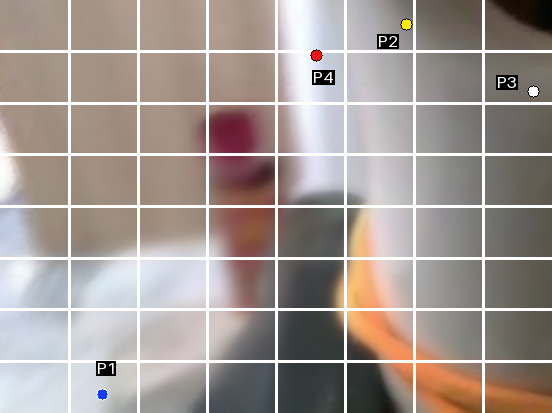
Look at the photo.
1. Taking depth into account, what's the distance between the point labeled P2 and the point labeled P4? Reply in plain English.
A straight line from the point labeled P2 to the point labeled P4 would be 0.795 meters long.
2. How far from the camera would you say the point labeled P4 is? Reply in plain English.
The distance between the lens and the point labeled P4 is 0.841 meters.
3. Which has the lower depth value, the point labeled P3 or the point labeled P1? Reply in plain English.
Of the point labeled P3 and the point labeled P1, the camera is closer to the point labeled P3.
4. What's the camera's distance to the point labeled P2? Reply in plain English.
By my estimate, the point labeled P2 is 0.060 meters from the camera.
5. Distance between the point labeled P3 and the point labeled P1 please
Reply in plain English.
A string stretched from the point labeled P3 to the point labeled P1 would measure 1.133 meters.
